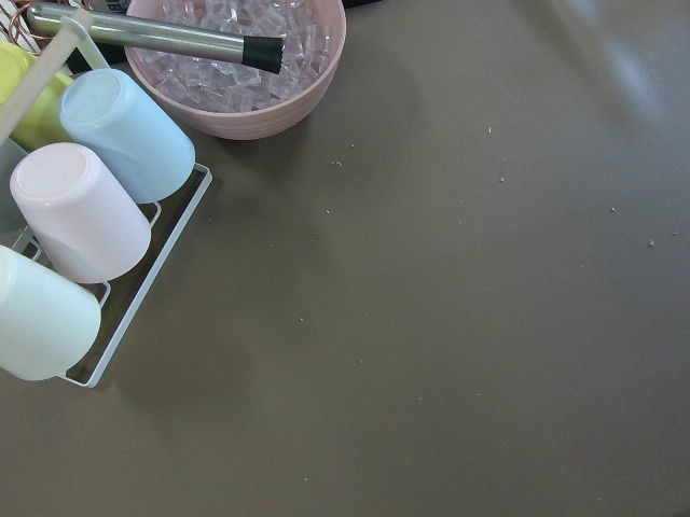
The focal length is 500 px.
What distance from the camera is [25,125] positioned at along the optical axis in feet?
1.174

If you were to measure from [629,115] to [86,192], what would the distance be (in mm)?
531

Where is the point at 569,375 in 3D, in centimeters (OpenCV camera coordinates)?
(19.8, 10.1, 44.2)

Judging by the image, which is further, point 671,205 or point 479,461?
point 671,205

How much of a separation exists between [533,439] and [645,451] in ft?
0.314

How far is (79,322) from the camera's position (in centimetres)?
34.4

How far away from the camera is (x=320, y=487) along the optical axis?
0.406m

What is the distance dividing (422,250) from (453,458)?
0.610 ft

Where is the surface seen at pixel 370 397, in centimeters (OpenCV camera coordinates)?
(2.1, 11.7, 43.1)

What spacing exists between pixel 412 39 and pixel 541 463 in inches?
17.87

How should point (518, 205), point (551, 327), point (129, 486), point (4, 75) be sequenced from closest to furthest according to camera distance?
point (4, 75), point (129, 486), point (551, 327), point (518, 205)

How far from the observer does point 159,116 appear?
14.66 inches

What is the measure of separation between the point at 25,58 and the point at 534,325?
457mm

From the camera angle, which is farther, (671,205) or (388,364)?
(671,205)

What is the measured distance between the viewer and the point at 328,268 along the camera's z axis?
47.0 cm

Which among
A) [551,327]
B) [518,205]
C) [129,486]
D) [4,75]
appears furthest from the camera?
[518,205]

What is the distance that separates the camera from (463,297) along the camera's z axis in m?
0.464

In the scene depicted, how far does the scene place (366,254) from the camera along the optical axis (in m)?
0.476

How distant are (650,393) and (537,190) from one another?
0.698ft

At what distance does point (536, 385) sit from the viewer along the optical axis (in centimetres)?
43.8

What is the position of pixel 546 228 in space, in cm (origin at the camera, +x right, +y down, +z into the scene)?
(19.6, -3.2, 49.0)

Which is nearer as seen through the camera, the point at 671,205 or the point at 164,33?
the point at 164,33

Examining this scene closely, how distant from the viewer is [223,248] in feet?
1.556
